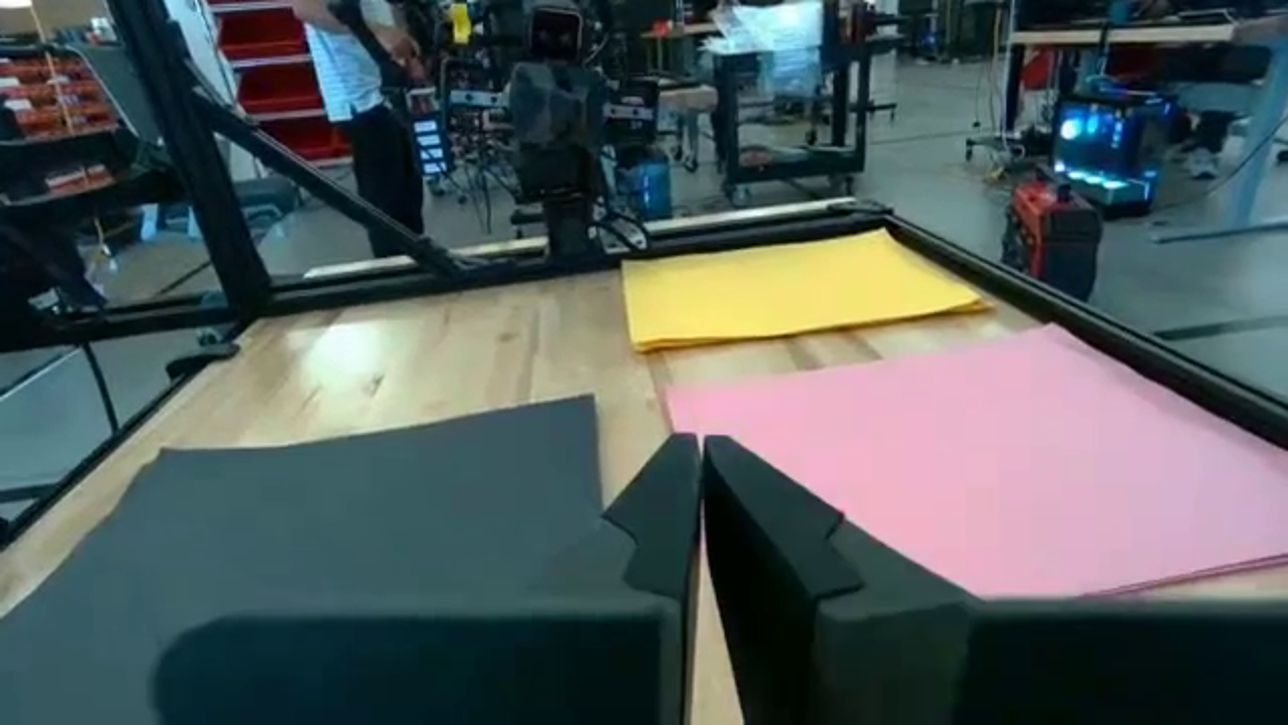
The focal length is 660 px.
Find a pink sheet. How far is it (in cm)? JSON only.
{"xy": [1009, 456], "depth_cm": 37.2}
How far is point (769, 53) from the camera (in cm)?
363.3
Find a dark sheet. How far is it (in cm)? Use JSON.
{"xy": [417, 512], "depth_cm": 38.4}
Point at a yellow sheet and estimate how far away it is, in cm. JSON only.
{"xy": [775, 291], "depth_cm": 64.8}
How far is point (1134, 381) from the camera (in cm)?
42.9
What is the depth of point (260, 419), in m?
0.519
